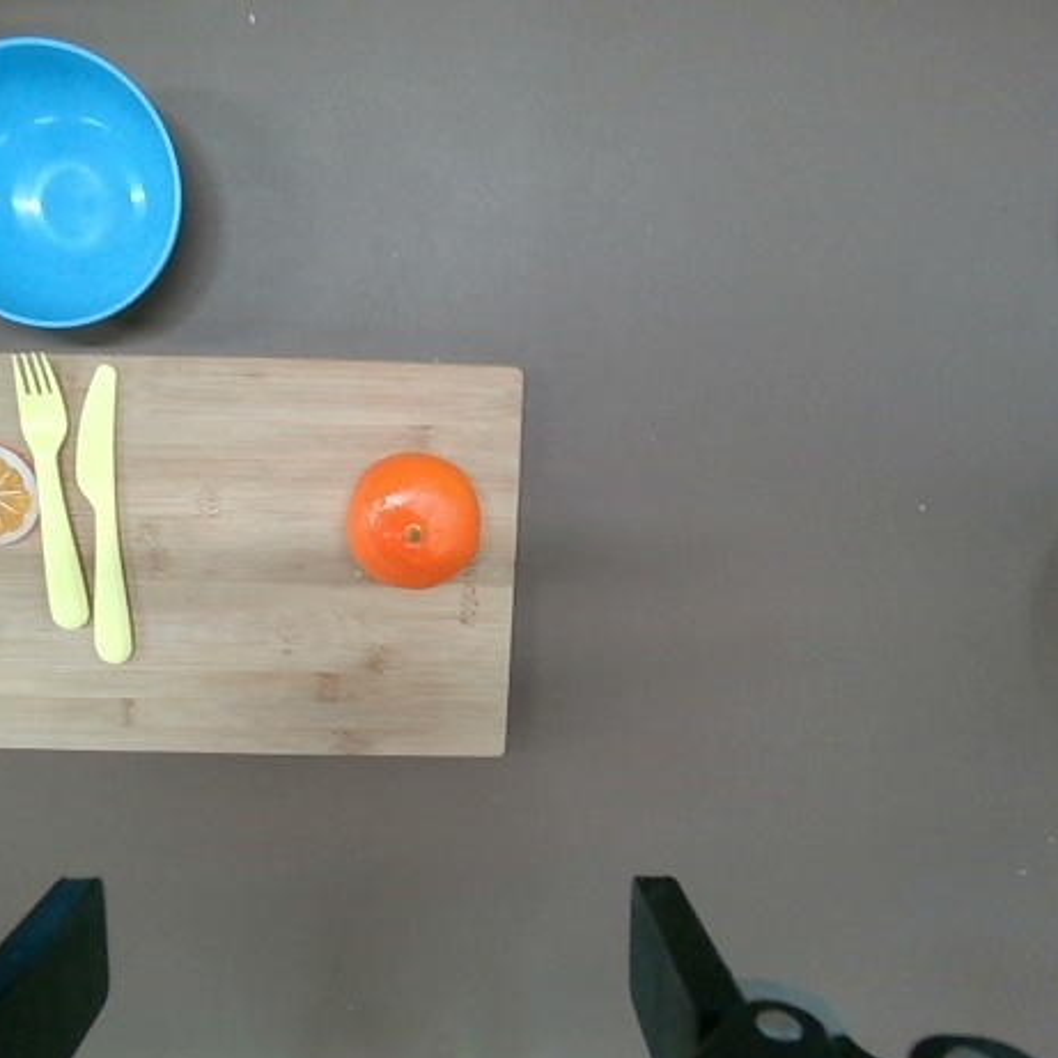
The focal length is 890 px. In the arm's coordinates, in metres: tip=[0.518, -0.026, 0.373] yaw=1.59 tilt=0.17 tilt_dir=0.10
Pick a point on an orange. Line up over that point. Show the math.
Orange: pixel (411, 506)
Going straight down, the gripper lands at: (397, 531)
Error right in the image ≈ 0.007 m
Error up in the image ≈ 0.012 m
Image right, in the arm's axes = (cos(yaw), sin(yaw)) = (cos(1.59), sin(1.59)) = (-0.019, 1.000)
Image up, in the arm's axes = (-sin(yaw), cos(yaw)) = (-1.000, -0.019)
Move = error right × image right + error up × image up = 0.007 × (-0.019, 1.000) + 0.012 × (-1.000, -0.019) = (-0.012, 0.007) m
Goal = tip + move = (0.518, -0.026) + (-0.012, 0.007) = (0.506, -0.019) m
Length of the move = √((-0.012)² + 0.007²) = 0.014 m
Lined up before moving (within 0.02 m)? 0.014 < 0.02, so yes
